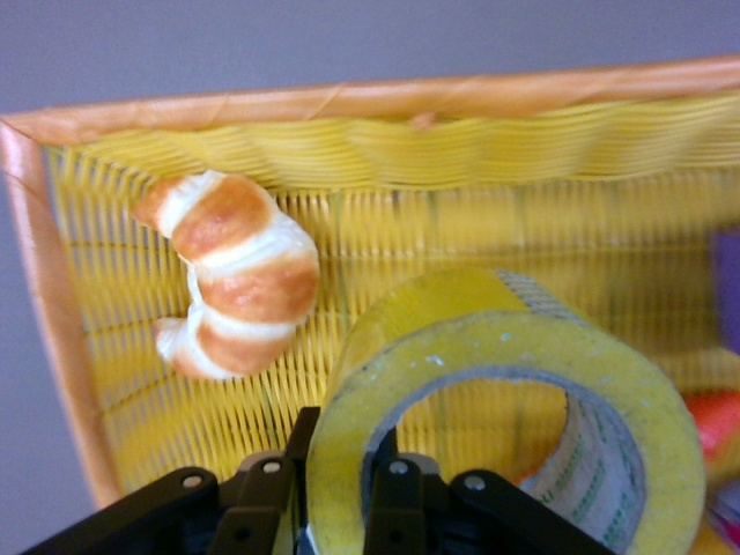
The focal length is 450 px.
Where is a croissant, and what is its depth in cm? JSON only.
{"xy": [250, 259], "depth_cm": 18.6}
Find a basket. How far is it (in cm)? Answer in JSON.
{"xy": [590, 182], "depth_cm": 20.9}
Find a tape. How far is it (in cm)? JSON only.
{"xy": [622, 474], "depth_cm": 13.3}
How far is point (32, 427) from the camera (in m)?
0.28
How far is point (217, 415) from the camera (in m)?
0.26
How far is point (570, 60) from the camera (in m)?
0.20
